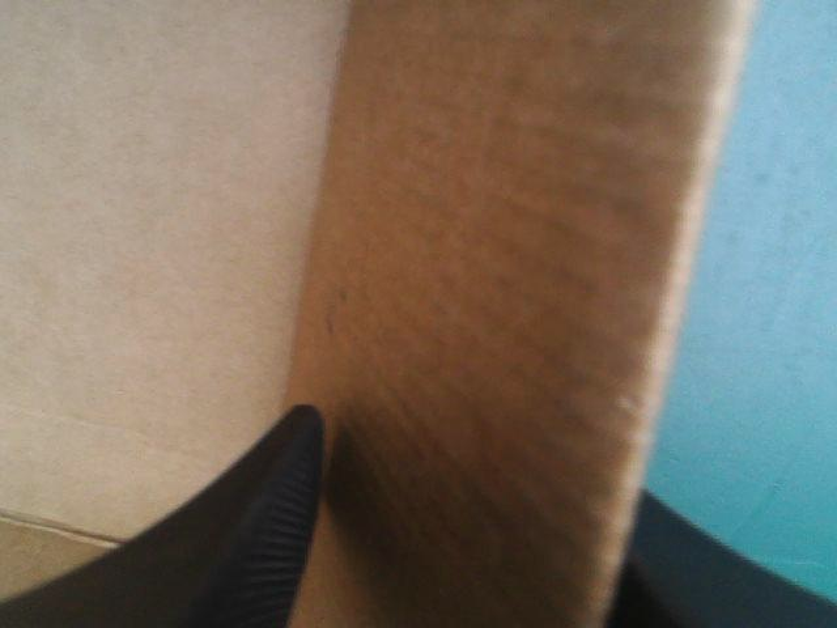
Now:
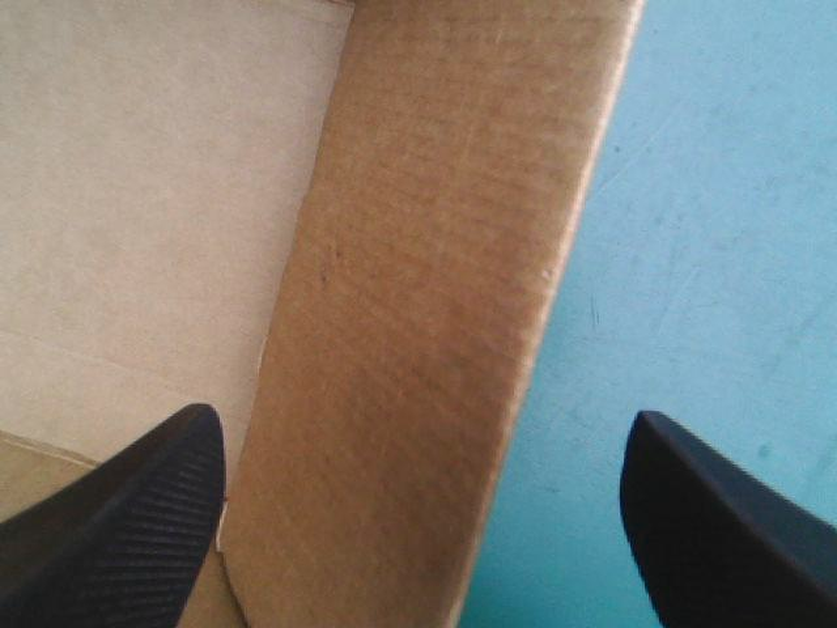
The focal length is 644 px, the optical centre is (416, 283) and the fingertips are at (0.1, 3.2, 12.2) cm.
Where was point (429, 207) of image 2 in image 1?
[437, 246]
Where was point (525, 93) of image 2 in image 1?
[562, 48]
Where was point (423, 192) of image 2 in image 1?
[428, 221]
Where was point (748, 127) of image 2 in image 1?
out of view
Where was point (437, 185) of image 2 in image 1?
[445, 211]
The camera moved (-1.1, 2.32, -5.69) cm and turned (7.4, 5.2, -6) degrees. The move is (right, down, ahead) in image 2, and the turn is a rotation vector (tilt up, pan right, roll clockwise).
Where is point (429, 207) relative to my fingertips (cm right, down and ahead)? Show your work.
In image 1: (437, 246)
Lens distortion: small
Corrected for the turn = (437, 246) rotated by (-7.4, -5.2, 6) degrees = (378, 329)
Disparity in y = 329 − 207 = 122 px
Pixels from centre = 329 − 283 = 46 px
Depth = (focal length × move down − pixels from centre × move ahead) / disparity = (644 × 2.32 − 46 × (-5.69)) / 122 = (1494.08 − (-261.74)) / 122 = 1755.82 / 122 = 14.4 cm
Right of the camera = (x − centre x) × depth / focal length = (429 − 416) × 14.4 / 644 = 0.3 cm
Down from the camera = (y − centre y) × depth / focal length = (207 − 283) × 14.4 / 644 = -1.7 cm
From the fingertips = (right, down, depth) − fingertips = (0.3, -1.7, 14.4) − (0.1, 3.2, 12.2) = (0.2, -4.9, 2.2) cm
Is that point where the fingertips would close? no
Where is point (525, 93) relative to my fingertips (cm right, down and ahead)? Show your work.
In image 1: (562, 48)
Lens distortion: small
Corrected for the turn = (562, 48) rotated by (-7.4, -5.2, 6) degrees = (516, 154)
Disparity in y = 154 − 93 = 61 px
Pixels from centre = 154 − 283 = -129 px
Depth = (focal length × move down − pixels from centre × move ahead) / disparity = (644 × 2.32 − (-129) × (-5.69)) / 61 = (1494.08 − 734.01) / 61 = 760.07 / 61 = 12.5 cm
Right of the camera = (x − centre x) × depth / focal length = (525 − 416) × 12.5 / 644 = 2.1 cm
Down from the camera = (y − centre y) × depth / focal length = (93 − 283) × 12.5 / 644 = -3.7 cm
From the fingertips = (right, down, depth) − fingertips = (2.1, -3.7, 12.5) − (0.1, 3.2, 12.2) = (2.0, -6.9, 0.3) cm
Is that point where the fingertips would close? no
